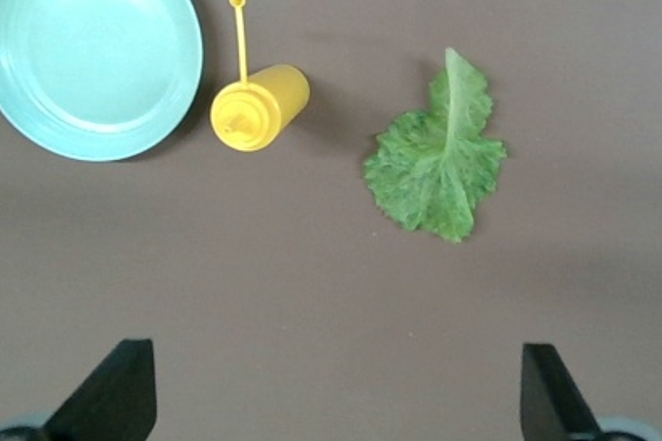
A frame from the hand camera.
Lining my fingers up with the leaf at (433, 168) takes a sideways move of 6 cm to the right.
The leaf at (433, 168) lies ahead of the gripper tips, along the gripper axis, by 38 cm.
